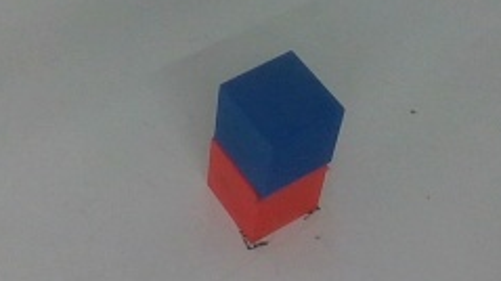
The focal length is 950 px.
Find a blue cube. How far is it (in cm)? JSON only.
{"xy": [281, 114], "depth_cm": 50.1}
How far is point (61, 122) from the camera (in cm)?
62.0
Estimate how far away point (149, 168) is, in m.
0.60
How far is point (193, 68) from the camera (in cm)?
66.3
